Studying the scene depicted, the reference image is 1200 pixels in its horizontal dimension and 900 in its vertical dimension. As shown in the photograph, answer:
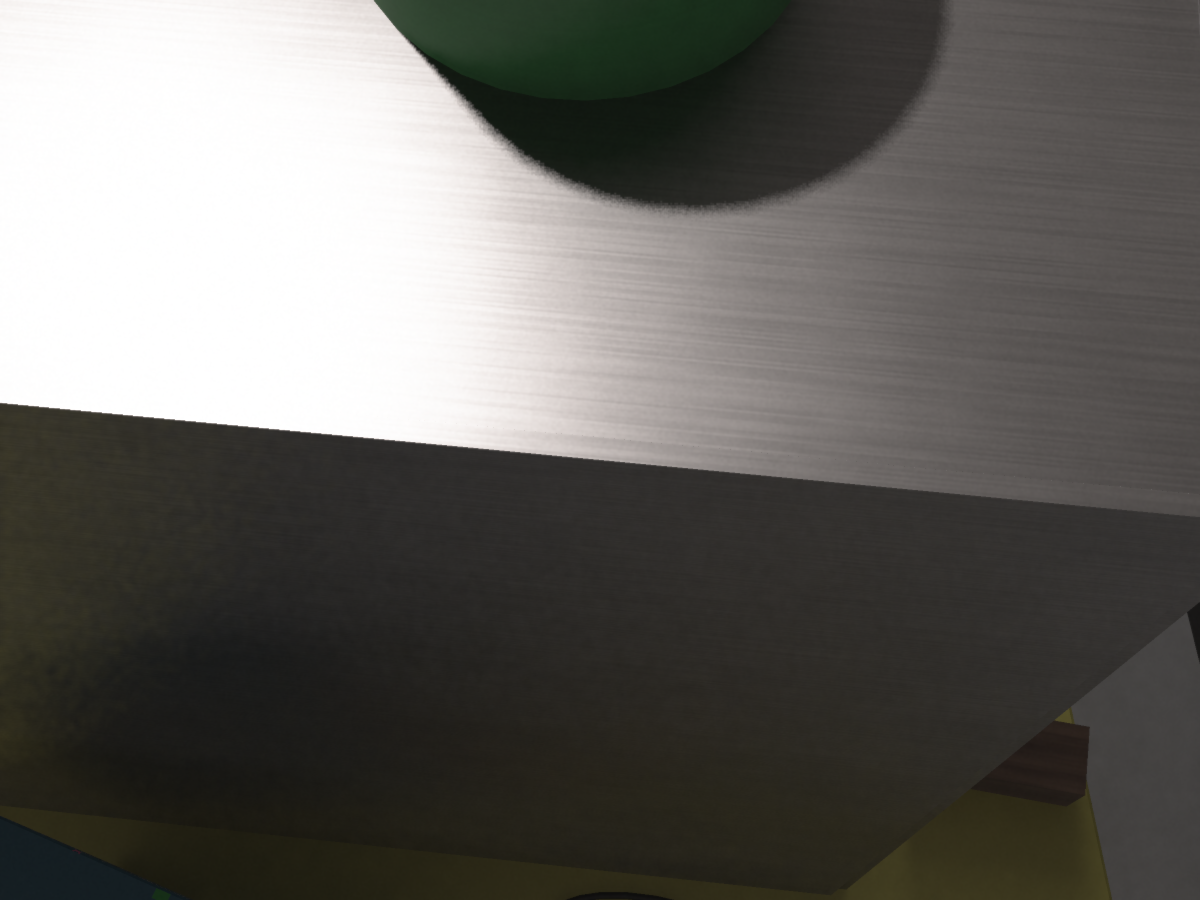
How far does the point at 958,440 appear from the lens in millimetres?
255

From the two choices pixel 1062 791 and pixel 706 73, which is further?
pixel 1062 791

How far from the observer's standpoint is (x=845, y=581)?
29.9 centimetres

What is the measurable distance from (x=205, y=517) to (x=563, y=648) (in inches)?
3.96

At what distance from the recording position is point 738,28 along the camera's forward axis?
10.91 inches

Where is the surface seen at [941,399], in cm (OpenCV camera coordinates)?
(5.7, -0.8, 25.8)

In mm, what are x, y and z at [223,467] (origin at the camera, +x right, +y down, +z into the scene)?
(-68, 3, 277)

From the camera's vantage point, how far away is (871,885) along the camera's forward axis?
2.462 feet

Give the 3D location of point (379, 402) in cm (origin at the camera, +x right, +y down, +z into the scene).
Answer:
(-3.7, -0.8, 25.8)

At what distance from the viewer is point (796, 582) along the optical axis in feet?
0.995

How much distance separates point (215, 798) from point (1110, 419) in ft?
1.655

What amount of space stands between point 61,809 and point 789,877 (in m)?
0.356

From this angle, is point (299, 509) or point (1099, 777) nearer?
point (299, 509)

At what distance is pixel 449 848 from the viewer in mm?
738

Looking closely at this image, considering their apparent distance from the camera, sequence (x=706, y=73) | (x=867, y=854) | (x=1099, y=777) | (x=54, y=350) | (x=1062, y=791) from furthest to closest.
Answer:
(x=1099, y=777), (x=1062, y=791), (x=867, y=854), (x=706, y=73), (x=54, y=350)

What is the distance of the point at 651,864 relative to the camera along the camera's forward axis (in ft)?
2.342

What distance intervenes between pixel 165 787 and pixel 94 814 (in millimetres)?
134

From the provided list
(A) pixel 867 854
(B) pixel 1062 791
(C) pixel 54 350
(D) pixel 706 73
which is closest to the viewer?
(C) pixel 54 350

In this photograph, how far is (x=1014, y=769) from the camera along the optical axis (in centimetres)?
73.8

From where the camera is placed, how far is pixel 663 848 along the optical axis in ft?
2.171

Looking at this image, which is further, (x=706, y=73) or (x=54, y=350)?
(x=706, y=73)

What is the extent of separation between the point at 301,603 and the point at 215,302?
10.9cm

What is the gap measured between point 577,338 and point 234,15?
0.094m
